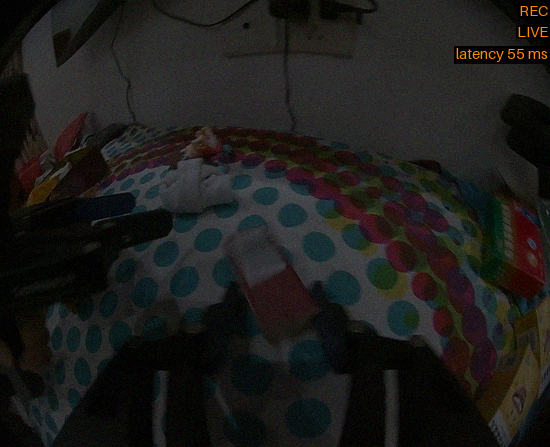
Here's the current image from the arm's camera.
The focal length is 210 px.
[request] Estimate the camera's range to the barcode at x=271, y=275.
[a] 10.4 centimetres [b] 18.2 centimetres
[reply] [a] 10.4 centimetres
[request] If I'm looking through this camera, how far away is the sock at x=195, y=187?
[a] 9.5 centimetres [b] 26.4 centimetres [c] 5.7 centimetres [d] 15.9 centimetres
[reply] [d] 15.9 centimetres
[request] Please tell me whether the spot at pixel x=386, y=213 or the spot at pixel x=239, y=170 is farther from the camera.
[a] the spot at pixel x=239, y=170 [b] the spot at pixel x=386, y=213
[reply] [a] the spot at pixel x=239, y=170
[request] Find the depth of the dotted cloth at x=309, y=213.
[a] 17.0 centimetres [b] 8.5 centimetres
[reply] [a] 17.0 centimetres
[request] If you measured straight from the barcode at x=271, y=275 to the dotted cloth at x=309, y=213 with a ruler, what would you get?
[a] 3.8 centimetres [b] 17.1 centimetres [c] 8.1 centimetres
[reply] [c] 8.1 centimetres
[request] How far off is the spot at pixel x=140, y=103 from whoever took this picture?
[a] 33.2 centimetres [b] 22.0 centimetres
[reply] [a] 33.2 centimetres
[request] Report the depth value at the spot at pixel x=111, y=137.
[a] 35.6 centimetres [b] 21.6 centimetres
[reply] [a] 35.6 centimetres
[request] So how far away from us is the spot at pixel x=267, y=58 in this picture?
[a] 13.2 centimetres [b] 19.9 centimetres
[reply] [b] 19.9 centimetres
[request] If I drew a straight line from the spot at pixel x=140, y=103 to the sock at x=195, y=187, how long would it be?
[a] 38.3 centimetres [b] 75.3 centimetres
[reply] [a] 38.3 centimetres
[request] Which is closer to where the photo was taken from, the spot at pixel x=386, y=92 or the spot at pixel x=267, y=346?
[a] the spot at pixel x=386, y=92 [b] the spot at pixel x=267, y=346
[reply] [b] the spot at pixel x=267, y=346
